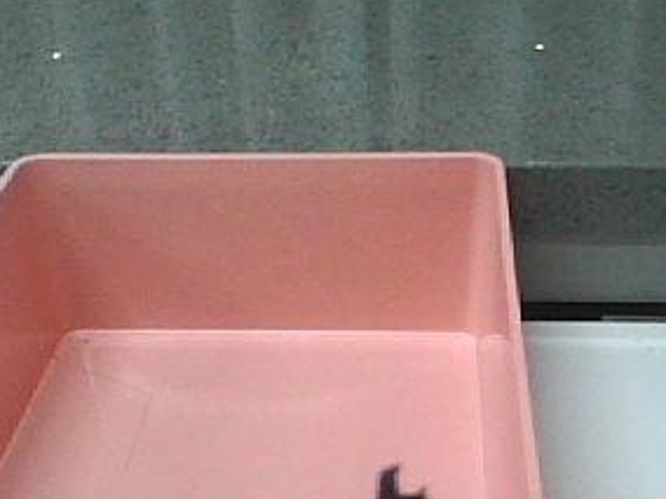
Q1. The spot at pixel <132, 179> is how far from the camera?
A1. 55.9 centimetres

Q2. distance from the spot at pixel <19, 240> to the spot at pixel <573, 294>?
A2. 28.5 centimetres

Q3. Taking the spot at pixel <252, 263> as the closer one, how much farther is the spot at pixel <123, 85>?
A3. 8.9 centimetres

